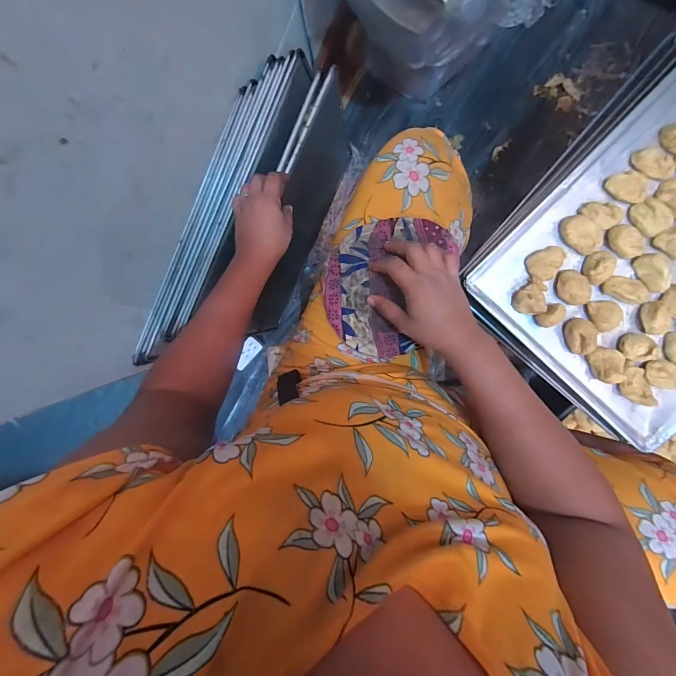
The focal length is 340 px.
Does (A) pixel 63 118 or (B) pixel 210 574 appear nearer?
(B) pixel 210 574

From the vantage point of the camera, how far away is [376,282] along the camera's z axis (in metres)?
0.418

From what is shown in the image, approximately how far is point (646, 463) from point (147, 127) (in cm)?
74.2

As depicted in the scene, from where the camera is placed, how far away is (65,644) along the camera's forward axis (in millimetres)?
131

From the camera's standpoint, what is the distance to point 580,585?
27.0cm

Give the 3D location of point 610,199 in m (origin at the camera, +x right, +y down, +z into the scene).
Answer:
(0.342, -0.176, 0.421)

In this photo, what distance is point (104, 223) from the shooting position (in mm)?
359

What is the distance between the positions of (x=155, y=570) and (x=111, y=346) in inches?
16.13

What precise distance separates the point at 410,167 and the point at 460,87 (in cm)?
50.1

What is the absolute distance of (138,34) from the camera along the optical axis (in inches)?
11.25

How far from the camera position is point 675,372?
0.426 meters

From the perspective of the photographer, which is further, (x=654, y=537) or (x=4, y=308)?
(x=654, y=537)

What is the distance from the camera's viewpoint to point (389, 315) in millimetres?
398

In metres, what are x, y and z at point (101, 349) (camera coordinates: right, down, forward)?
(-0.325, 0.014, 0.463)

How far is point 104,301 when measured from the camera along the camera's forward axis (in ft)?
1.395

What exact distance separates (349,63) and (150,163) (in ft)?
1.987

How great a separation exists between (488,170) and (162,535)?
86.9 centimetres

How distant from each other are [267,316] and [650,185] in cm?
63.8

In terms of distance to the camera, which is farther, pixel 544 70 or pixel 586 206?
pixel 544 70

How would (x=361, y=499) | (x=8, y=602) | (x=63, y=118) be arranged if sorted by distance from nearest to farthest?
(x=8, y=602), (x=361, y=499), (x=63, y=118)

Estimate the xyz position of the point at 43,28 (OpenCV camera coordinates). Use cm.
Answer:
(-20.3, -21.4, 21.8)

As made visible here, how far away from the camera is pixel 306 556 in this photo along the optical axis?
0.188 meters

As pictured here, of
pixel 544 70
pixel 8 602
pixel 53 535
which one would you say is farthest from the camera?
pixel 544 70
